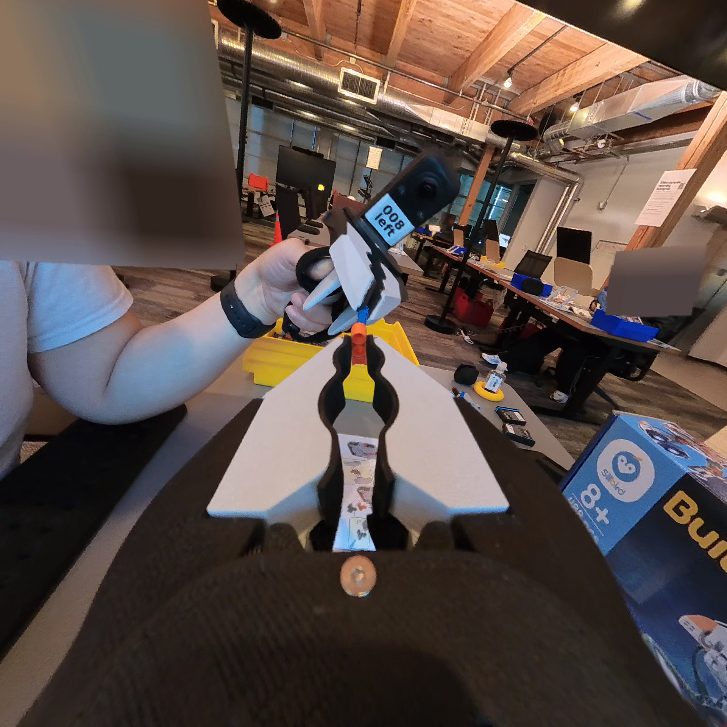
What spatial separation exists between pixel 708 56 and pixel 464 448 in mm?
3782

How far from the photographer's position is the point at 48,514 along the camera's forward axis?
0.27 meters

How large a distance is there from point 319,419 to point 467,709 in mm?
62

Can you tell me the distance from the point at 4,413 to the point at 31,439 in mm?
240

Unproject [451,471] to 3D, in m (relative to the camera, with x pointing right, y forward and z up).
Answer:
(0.021, 0.072, -0.025)

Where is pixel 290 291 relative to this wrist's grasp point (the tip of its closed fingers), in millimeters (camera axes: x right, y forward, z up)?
(-66, 132, 54)

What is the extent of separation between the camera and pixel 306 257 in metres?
0.23

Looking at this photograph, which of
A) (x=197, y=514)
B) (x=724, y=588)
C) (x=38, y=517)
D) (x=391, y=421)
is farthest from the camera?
(x=38, y=517)

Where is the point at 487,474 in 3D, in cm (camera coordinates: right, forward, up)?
(2.9, 7.1, -2.6)

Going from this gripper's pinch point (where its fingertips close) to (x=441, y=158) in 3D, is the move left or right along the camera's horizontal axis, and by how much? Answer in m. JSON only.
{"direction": "right", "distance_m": 0.063}

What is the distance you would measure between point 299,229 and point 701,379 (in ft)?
20.17

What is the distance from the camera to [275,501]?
6.5cm

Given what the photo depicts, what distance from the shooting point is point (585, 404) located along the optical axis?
2.64 metres

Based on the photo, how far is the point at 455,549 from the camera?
6.0cm

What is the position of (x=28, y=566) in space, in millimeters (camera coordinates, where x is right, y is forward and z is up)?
(-255, 232, -154)

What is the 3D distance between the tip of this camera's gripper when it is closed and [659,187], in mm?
3929

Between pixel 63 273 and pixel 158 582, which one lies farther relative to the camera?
pixel 63 273

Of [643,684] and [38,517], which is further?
[38,517]

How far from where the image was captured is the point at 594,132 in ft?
13.82

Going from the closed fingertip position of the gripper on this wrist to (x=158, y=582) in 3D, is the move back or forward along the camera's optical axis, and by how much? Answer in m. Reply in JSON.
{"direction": "back", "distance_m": 0.100}

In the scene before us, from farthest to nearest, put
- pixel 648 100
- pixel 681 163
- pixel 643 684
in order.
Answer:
pixel 648 100 > pixel 681 163 > pixel 643 684

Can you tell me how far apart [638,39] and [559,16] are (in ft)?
1.95

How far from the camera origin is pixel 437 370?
0.78m

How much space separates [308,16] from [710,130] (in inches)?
198.07

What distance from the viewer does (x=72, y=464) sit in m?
0.31

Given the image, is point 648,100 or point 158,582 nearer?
point 158,582

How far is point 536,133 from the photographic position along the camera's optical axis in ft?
8.44
